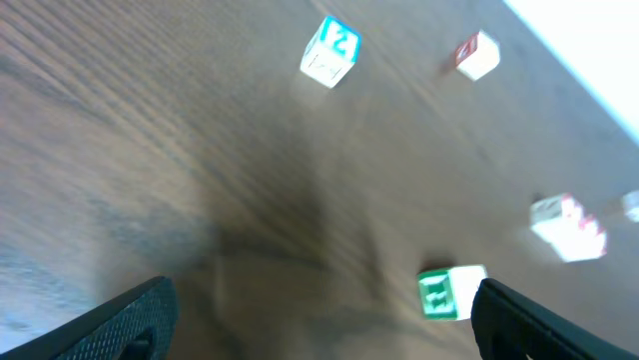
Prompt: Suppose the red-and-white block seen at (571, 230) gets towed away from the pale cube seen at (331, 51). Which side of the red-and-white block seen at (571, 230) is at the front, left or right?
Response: right

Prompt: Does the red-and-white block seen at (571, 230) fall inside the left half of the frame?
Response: no

